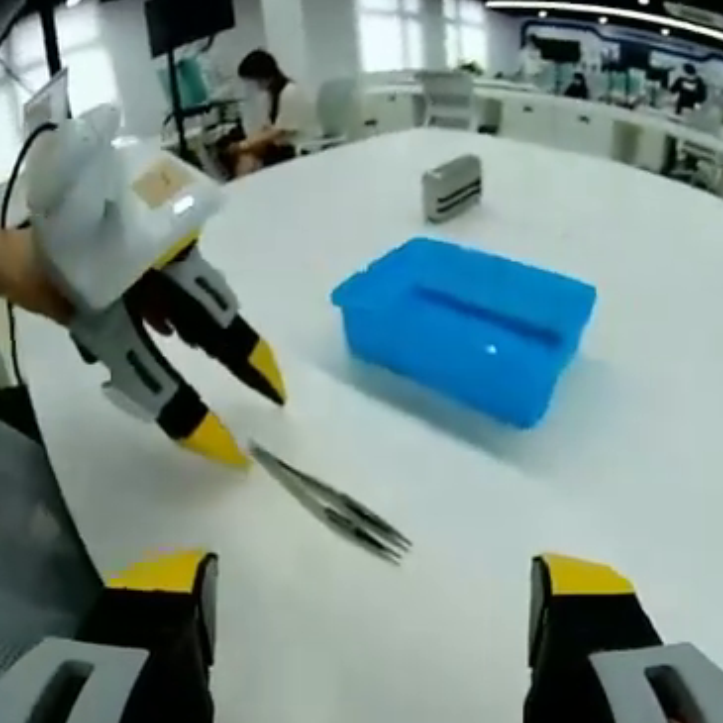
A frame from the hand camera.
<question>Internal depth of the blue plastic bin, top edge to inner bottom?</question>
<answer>51mm</answer>
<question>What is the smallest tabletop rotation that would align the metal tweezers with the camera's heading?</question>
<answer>45 degrees</answer>
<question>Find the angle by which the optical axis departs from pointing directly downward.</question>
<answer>50 degrees</answer>
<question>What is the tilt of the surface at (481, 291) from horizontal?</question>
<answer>78 degrees</answer>
